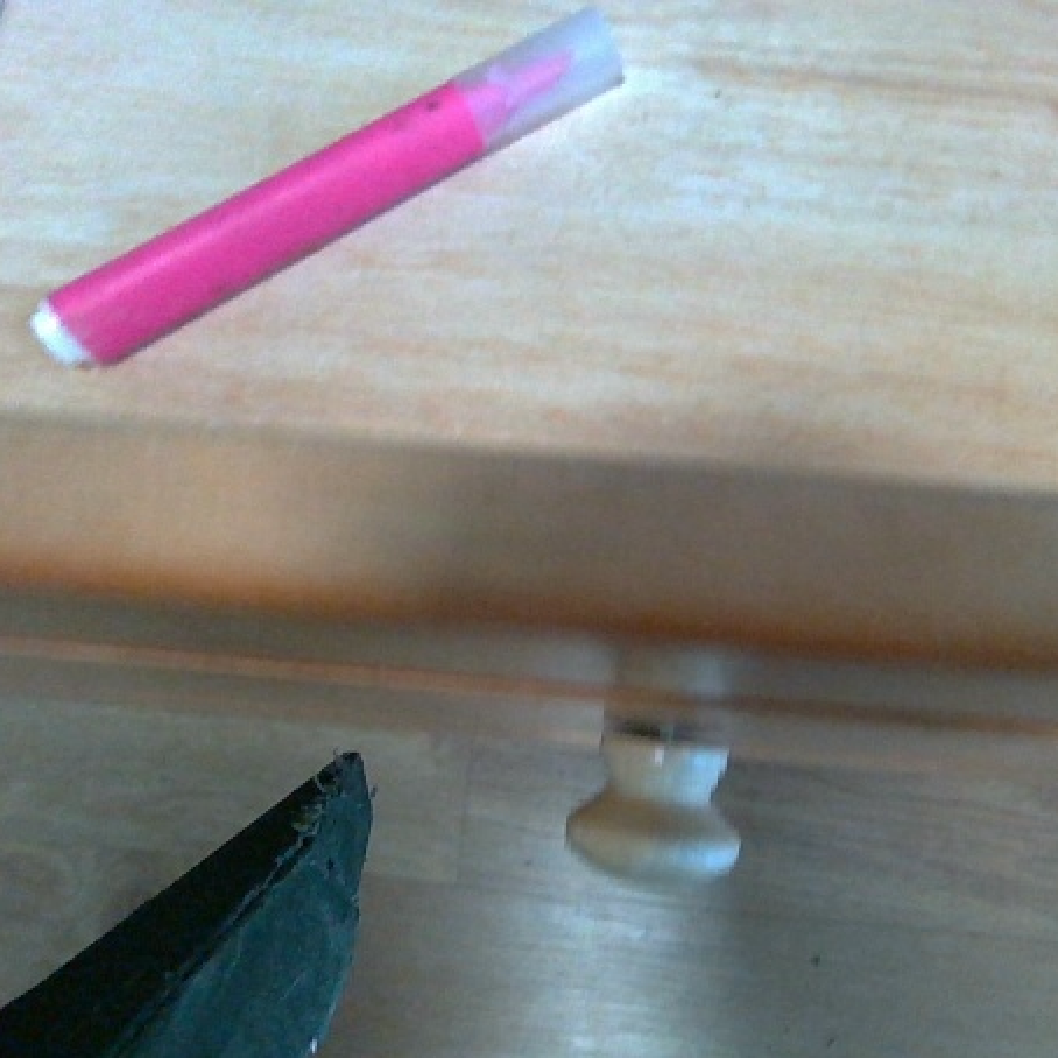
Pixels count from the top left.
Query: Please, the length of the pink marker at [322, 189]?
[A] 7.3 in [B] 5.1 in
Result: B
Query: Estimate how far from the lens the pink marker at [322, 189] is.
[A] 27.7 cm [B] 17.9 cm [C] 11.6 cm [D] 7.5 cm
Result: B
